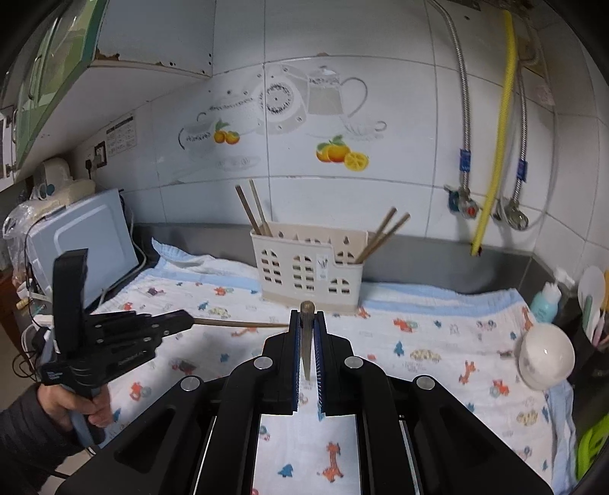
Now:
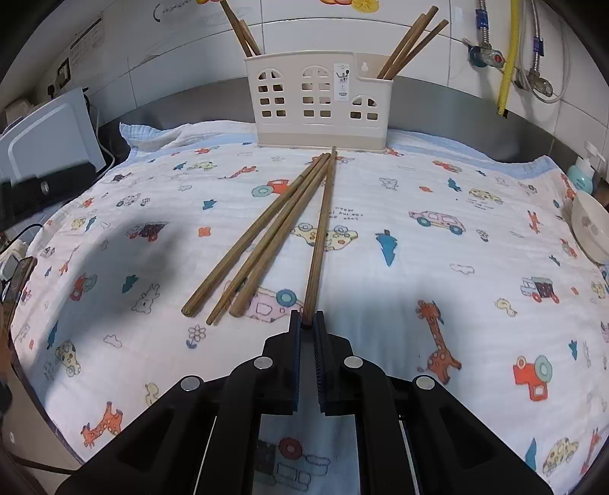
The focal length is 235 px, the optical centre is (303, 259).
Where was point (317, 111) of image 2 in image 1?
[304, 285]
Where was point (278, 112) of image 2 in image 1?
[276, 280]
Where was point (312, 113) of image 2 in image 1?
[300, 286]
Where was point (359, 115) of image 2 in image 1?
[335, 290]
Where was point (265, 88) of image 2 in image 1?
[267, 262]
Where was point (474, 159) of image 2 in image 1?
[439, 304]
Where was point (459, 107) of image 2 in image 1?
[433, 256]
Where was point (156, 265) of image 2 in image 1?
hidden
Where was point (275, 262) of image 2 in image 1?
hidden
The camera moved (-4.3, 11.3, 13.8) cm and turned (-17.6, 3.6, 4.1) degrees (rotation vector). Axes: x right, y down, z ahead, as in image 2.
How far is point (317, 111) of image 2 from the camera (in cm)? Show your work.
In image 1: (304, 285)
Lens distortion: too large to triangulate
Depth ≈ 26.0 cm
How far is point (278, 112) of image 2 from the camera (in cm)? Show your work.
In image 1: (276, 280)
Lens distortion: too large to triangulate
Depth ≈ 27.5 cm
